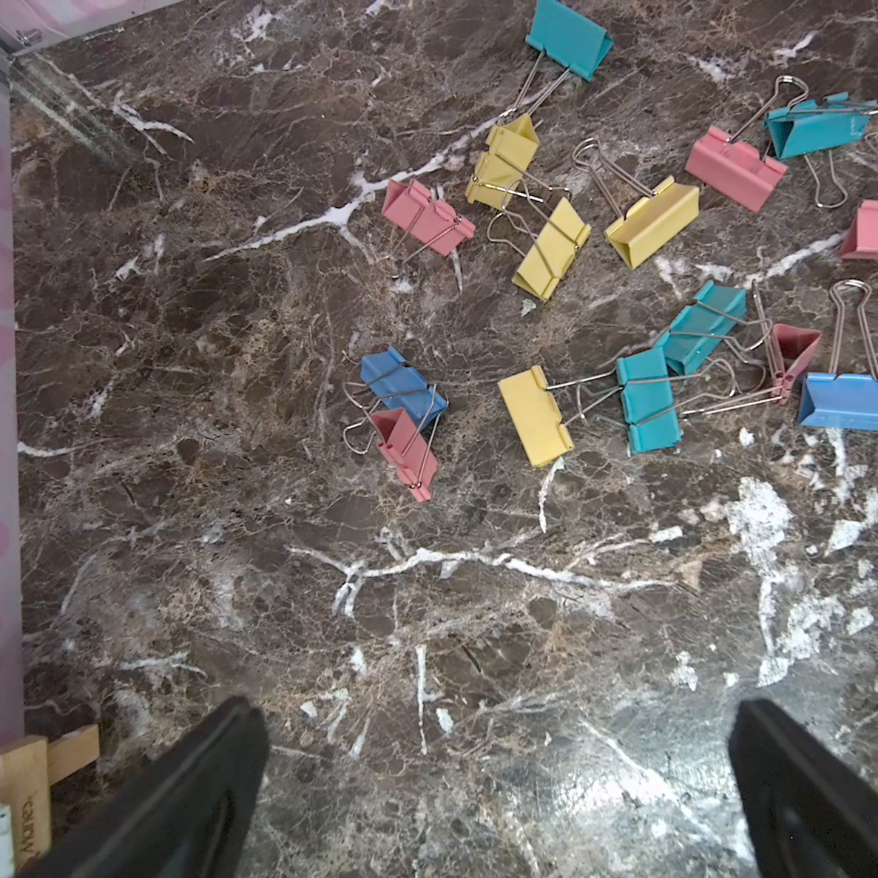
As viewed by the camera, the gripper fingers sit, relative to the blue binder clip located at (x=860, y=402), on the left.
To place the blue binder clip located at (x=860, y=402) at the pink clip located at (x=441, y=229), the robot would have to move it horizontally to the left in the image.
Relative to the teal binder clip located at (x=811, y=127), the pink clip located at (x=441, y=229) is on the left in the image.
